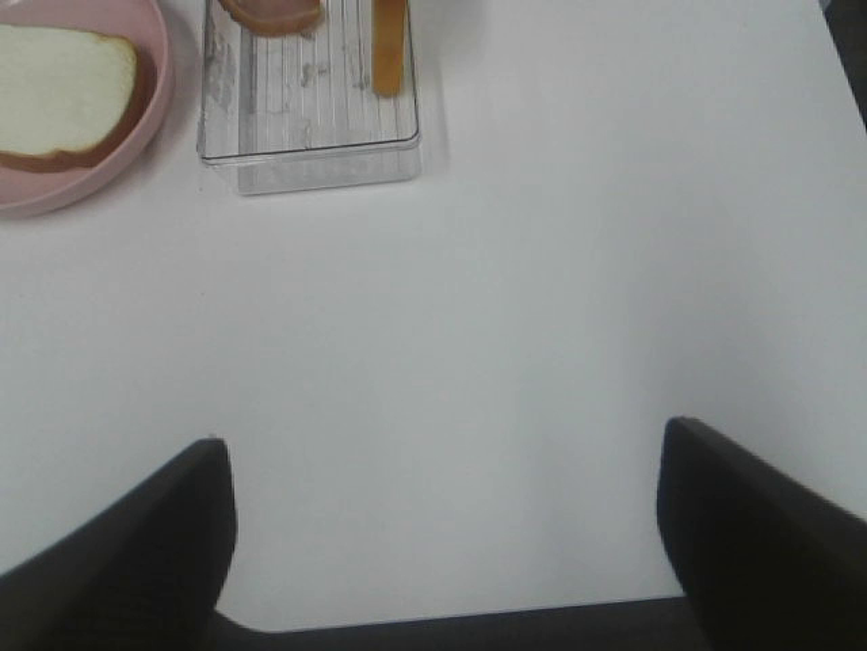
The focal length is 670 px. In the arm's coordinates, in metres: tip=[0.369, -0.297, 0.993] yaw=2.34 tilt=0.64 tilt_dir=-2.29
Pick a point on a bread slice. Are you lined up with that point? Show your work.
Bread slice: pixel (73, 94)
Going straight down, the gripper lands at: (452, 488)
Gap right in the image ≈ -0.245 m
Gap up in the image ≈ 0.250 m
Image right, in the arm's axes = (cos(yaw), sin(yaw)) = (cos(2.34), sin(2.34)) = (-0.696, 0.718)
Image up, in the arm's axes = (-sin(yaw), cos(yaw)) = (-0.718, -0.696)
Move = gap right · image right + gap up · image up = -0.245 · (-0.696, 0.718) + 0.250 · (-0.718, -0.696) = (-0.009, -0.350) m
Target = tip + move = (0.369, -0.297) + (-0.009, -0.350) = (0.360, -0.647) m
Distance to move = √((-0.009)² + (-0.350)²) = 0.350 m
Lined up (within 0.02 m)? 0.350 ≥ 0.02, so no
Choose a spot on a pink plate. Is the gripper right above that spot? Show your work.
Pink plate: pixel (29, 193)
Going straight down, the gripper lands at: (452, 488)
Gap right in the image ≈ -0.273 m
Gap up in the image ≈ 0.187 m
Image right, in the arm's axes = (cos(yaw), sin(yaw)) = (cos(2.34), sin(2.34)) = (-0.696, 0.718)
Image up, in the arm's axes = (-sin(yaw), cos(yaw)) = (-0.718, -0.696)
Move = gap right · image right + gap up · image up = -0.273 · (-0.696, 0.718) + 0.187 · (-0.718, -0.696) = (0.056, -0.326) m
Target = tip + move = (0.369, -0.297) + (0.056, -0.326) = (0.425, -0.623) m
Distance to move = √(0.056² + (-0.326)²) = 0.331 m
Lined up (within 0.02 m)? 0.331 ≥ 0.02, so no
